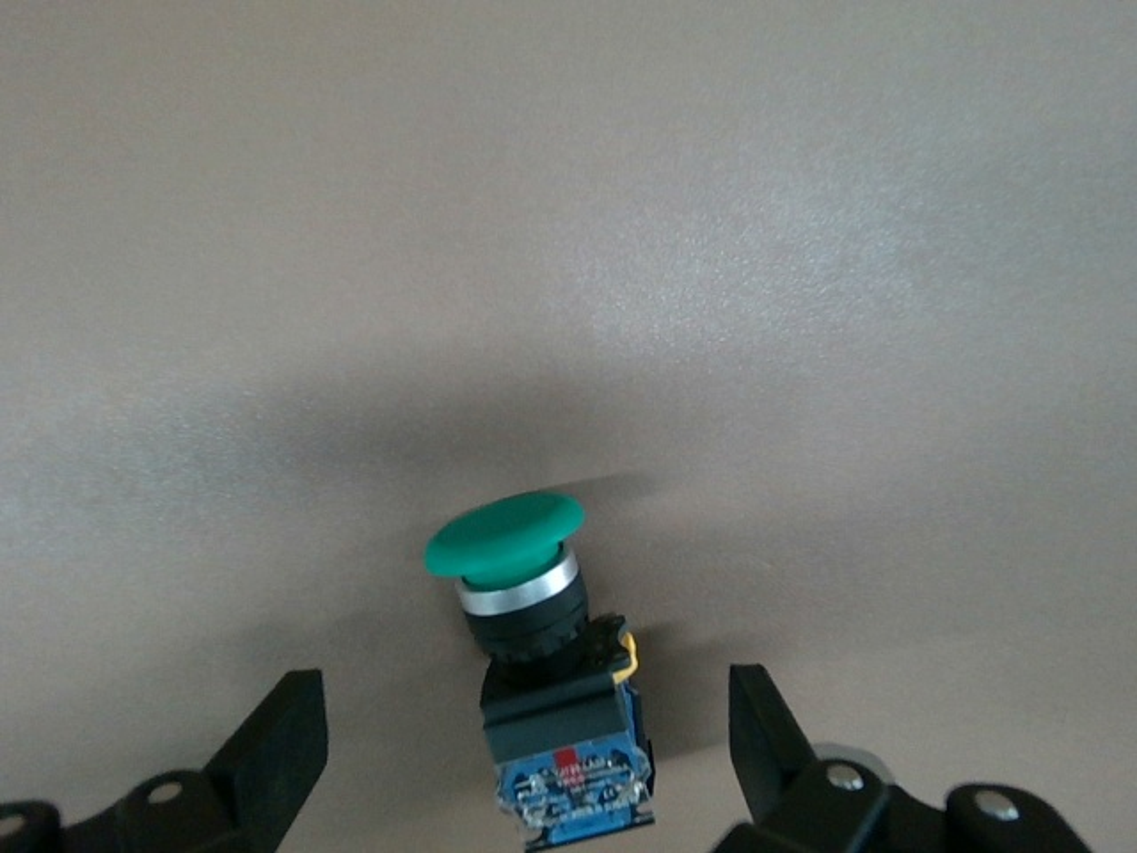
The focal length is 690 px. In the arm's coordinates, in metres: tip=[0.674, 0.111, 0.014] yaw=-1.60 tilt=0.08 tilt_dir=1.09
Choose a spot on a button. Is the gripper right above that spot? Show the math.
Button: at (542, 695)
Going straight down, the gripper lands at: (527, 677)
Offset right in the picture: about 0.004 m
Offset up in the picture: about -0.004 m
Picture right, in the arm's axes = (cos(yaw), sin(yaw)) = (cos(-1.60), sin(-1.60)) = (-0.029, -1.000)
Picture up, in the arm's axes = (-sin(yaw), cos(yaw)) = (1.000, -0.029)
Move = offset right * picture right + offset up * picture up = 0.004 * (-0.029, -1.000) + (-0.004) * (1.000, -0.029) = (-0.004, -0.004) m
Goal = tip + move = (0.674, 0.111) + (-0.004, -0.004) = (0.670, 0.107) m
Length of the move = sqrt((-0.004)^2 + (-0.004)^2) = 0.006 m
Lined up (within 0.02 m)? 0.006 < 0.02, so yes
